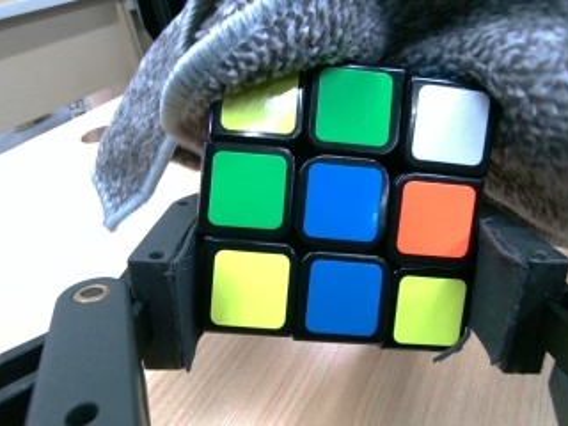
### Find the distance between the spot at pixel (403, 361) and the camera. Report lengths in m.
0.188 m.

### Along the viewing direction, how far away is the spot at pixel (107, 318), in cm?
6.3 cm.

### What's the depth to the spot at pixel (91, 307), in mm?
66 mm.

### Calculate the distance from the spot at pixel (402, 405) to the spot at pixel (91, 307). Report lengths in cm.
15.4 cm.

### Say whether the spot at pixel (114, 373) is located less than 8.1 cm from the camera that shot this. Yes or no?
Yes.

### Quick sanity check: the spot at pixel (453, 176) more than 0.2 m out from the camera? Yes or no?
No.

